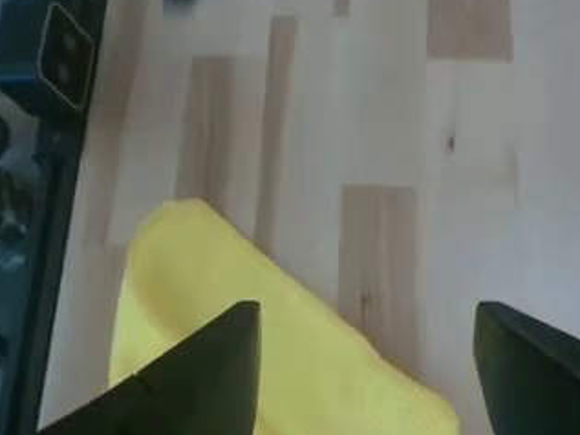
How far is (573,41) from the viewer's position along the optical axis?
31.7 cm

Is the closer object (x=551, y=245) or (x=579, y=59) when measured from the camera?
(x=551, y=245)

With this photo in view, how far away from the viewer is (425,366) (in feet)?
0.912

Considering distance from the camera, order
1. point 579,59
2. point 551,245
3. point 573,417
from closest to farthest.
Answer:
point 573,417
point 551,245
point 579,59

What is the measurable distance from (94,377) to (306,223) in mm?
129

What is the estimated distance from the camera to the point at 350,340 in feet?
0.884

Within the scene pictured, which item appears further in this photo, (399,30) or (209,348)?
(399,30)

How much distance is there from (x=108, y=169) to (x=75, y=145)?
0.078 ft

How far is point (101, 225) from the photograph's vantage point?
0.314 metres

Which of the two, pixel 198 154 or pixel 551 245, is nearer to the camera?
pixel 551 245

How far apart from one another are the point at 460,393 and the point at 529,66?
0.578ft

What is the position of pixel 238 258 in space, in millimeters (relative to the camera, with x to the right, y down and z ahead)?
(-25, 20, 296)

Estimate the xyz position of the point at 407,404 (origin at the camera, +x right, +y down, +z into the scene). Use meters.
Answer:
(0.049, 0.078, 0.246)

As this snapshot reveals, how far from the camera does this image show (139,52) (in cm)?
34.1

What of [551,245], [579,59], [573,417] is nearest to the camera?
[573,417]

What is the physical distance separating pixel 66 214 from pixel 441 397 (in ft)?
0.686

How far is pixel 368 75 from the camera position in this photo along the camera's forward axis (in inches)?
12.71

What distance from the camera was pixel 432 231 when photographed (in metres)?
0.296

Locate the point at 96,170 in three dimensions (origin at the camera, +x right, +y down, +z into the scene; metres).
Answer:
(-0.104, -0.025, 0.323)

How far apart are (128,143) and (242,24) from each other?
0.305 ft

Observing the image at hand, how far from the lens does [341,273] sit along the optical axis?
294 millimetres

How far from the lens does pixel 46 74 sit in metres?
0.288

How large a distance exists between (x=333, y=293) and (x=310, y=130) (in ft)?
0.288
